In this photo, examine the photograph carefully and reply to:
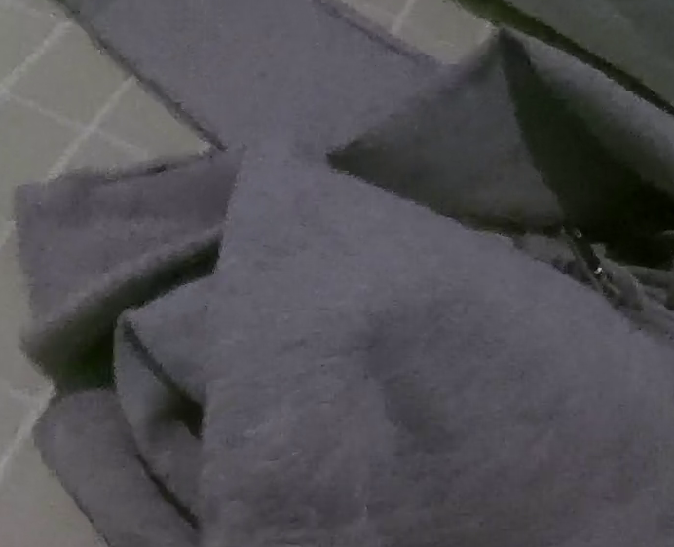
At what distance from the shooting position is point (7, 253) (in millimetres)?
203

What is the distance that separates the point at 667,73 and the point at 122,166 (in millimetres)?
258

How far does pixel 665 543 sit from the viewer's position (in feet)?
0.559

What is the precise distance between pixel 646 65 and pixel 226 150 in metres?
0.221

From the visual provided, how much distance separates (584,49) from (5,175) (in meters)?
0.272

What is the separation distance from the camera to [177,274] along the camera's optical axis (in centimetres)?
18.6

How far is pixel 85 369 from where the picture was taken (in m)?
0.191

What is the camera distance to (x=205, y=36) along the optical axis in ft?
0.923

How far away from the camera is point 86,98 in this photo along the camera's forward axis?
245 mm

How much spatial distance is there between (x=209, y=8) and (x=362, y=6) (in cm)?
7.3

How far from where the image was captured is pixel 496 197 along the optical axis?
241mm

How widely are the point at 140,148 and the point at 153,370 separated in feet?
0.330

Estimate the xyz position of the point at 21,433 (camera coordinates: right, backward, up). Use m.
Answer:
(-0.083, -0.177, -0.040)

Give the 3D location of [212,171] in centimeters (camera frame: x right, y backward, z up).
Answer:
(-3.8, -22.2, 3.2)

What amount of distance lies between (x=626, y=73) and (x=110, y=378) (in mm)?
285

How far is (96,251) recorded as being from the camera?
0.680 feet

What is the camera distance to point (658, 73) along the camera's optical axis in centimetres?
32.8

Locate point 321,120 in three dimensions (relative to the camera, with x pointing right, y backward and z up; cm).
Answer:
(-0.5, -27.4, 5.9)
